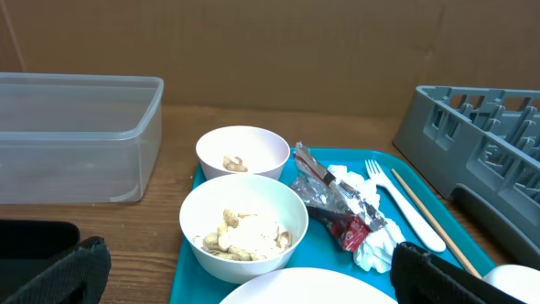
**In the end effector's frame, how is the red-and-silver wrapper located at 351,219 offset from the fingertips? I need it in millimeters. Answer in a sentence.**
The fingertips will meet the red-and-silver wrapper located at 351,219 after a gripper-frame move of 95 millimeters to the right, 111 millimeters down and 152 millimeters forward.

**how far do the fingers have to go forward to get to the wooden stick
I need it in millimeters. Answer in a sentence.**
Measured along the approach axis, the fingertips are short of the wooden stick by 151 millimeters.

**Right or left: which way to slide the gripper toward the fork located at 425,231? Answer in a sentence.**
Compared with the jaws, the fork is off to the right.

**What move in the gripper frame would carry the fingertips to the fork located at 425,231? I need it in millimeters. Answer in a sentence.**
Using the gripper's own axes, the move from the fingertips to the fork located at 425,231 is 192 millimeters to the right, 153 millimeters down and 182 millimeters forward.

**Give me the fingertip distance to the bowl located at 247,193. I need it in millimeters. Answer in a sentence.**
From the end effector fingertips to the bowl located at 247,193 it is 233 millimeters.

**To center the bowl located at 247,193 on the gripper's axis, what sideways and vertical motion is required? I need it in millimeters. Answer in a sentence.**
Aligning the claw with the bowl located at 247,193 in gripper coordinates takes 4 millimeters to the left and 117 millimeters down.

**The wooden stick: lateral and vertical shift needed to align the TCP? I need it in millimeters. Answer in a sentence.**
To line the gripper up with the wooden stick, it should move 211 millimeters to the right and 158 millimeters down.

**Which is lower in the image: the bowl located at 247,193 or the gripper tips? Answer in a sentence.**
In the image, the gripper tips appear lower than the bowl located at 247,193.

